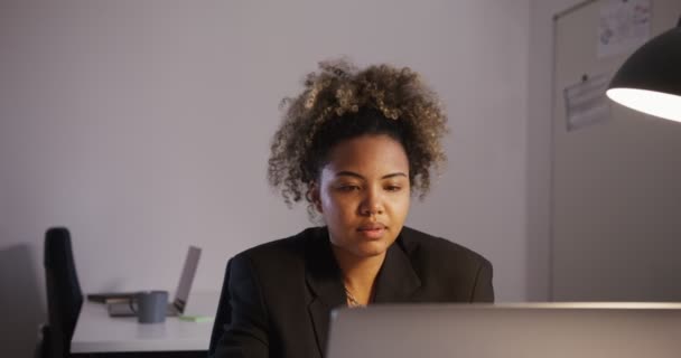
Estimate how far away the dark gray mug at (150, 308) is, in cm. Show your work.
Opposite edges: (152, 290), (152, 323)
Actual size ≈ 10.3 cm
Apparent size = 323 - 290 = 33 px
Focal length ≈ 760 px
Depth = focal length × actual size / apparent size = 760 × 10.3 / 33 = 237.2 cm
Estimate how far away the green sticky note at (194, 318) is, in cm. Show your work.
Opposite edges: (179, 318), (213, 319)
Actual size ≈ 10.9 cm
Apparent size = √((213 - 179)² + (319 - 318)²) = 34 px
Depth = focal length × actual size / apparent size = 760 × 10.9 / 34 = 243.6 cm
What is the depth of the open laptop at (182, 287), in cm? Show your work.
Opposite edges: (108, 312), (202, 252)
Actual size ≈ 38.9 cm
Apparent size = √((202 - 108)² + (312 - 252)²) = 112 px
Depth = focal length × actual size / apparent size = 760 × 38.9 / 112 = 264.0 cm
